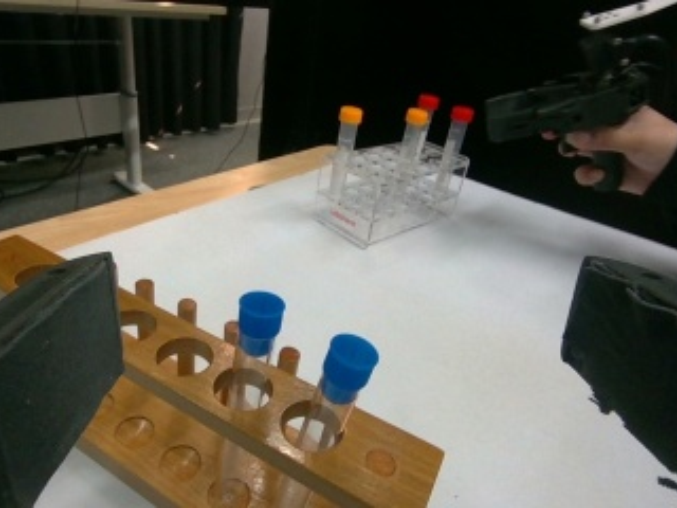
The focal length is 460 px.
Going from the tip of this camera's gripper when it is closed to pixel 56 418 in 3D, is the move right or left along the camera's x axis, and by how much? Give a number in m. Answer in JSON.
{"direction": "left", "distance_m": 0.041}

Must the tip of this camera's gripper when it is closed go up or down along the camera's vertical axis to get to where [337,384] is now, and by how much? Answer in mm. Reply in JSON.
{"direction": "down", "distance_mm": 34}

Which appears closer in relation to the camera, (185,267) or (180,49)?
(185,267)

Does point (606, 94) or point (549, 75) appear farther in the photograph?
point (549, 75)

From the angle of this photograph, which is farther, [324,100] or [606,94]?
[324,100]

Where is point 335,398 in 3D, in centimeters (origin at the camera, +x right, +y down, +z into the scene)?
(-0.1, 4.8, 15.3)

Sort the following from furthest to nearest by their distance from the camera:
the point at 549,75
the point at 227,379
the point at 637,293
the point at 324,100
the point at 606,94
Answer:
the point at 324,100
the point at 549,75
the point at 606,94
the point at 227,379
the point at 637,293

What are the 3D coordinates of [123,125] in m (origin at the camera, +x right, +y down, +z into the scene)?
(-0.835, -0.498, 1.716)

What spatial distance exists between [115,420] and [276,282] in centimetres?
18.3

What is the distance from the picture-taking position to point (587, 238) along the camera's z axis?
57.1 centimetres

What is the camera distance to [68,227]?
448 millimetres

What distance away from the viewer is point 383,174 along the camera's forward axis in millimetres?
463

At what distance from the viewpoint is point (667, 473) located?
0.949 feet

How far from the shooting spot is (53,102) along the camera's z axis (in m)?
1.524

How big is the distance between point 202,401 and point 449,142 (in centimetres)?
43.2

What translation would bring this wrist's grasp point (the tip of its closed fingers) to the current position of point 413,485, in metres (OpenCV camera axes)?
(0.025, 0.069, 0.039)

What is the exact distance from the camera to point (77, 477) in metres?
0.213

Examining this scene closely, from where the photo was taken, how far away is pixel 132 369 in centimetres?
17.5

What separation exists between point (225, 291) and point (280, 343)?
2.92 inches

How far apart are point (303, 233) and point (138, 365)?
309mm

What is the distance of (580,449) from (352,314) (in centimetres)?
17.3

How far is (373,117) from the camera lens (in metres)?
1.458

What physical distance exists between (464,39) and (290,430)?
1.191 meters

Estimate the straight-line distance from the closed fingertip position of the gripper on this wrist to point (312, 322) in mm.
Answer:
244

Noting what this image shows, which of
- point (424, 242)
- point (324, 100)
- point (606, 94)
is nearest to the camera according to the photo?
point (606, 94)

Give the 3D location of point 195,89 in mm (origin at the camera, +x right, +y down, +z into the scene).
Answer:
(-785, -900, 2460)

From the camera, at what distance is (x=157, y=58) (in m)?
2.195
